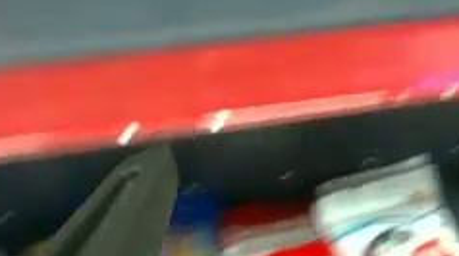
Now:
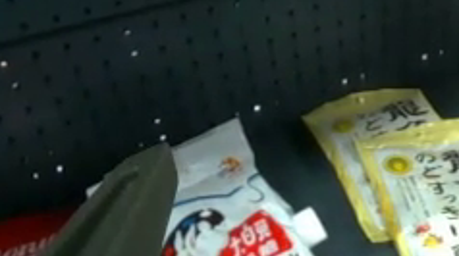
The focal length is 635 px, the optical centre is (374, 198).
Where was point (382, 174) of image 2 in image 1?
out of view
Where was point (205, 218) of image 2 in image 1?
[398, 234]
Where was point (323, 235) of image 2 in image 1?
out of view
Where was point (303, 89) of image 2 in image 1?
out of view
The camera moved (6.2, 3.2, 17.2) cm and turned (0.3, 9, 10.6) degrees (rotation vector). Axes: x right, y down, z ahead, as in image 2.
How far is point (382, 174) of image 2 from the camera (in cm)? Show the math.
In image 1: out of view, so can't triangulate
Depth by eye ≈ 57.8 cm
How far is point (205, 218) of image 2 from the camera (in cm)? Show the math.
In image 1: (398, 234)
Lens distortion: small
Corrected for the turn = (398, 234) rotated by (-0.3, -9, -10.6) degrees = (305, 242)
Parallax in x = 305 − 205 = 100 px
Pixels from centre = 305 − 374 = -69 px
Depth = (focal length × move right − pixels from centre × move ahead) ÷ parallax = (635 × 6.2 − (-69) × 17.2) ÷ 100 = (3937 − (-1186.8)) ÷ 100 = 5123.8 ÷ 100 = 51.2 cm
